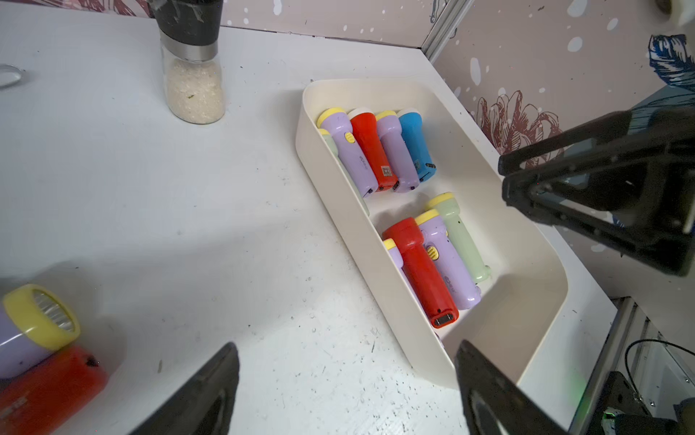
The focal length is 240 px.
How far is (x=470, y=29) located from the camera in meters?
0.622

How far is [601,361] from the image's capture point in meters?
0.388

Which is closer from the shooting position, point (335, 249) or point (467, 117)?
point (335, 249)

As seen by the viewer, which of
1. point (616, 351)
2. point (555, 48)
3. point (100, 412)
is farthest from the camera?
point (555, 48)

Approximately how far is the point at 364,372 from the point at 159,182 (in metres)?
0.277

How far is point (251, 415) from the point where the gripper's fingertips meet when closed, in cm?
16.5

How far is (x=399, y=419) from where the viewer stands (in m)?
0.238

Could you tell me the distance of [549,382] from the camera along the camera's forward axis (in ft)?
1.079

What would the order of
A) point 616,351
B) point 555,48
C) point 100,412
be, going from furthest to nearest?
1. point 555,48
2. point 616,351
3. point 100,412

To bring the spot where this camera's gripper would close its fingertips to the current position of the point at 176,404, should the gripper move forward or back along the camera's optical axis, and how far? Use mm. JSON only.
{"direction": "back", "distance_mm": 30}

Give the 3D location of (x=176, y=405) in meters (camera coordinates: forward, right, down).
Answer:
(0.066, -0.046, 0.049)

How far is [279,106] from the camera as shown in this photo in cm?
36.6

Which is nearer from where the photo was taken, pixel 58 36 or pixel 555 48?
pixel 58 36

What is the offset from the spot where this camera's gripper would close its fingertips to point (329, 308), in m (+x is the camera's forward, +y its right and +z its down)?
(0.165, -0.018, 0.045)

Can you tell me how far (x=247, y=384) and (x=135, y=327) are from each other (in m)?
0.100

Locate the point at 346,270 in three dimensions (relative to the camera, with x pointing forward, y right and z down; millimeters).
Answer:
(288, 0, 64)

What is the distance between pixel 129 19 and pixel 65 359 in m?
0.395

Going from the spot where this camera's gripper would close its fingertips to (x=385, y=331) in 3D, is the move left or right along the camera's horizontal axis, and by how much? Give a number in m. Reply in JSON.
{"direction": "right", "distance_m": 0.044}

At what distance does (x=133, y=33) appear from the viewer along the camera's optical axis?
0.322 meters

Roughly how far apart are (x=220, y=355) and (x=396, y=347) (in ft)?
0.753

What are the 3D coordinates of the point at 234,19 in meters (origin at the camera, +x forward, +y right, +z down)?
(0.431, -0.198, -0.320)

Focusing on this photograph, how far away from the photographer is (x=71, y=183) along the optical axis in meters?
0.221

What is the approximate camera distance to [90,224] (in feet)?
0.700

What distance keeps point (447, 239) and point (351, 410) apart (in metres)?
0.208

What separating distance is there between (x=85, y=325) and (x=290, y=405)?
6.68 inches

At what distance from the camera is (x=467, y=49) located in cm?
63.8

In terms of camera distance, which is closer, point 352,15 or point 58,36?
point 58,36
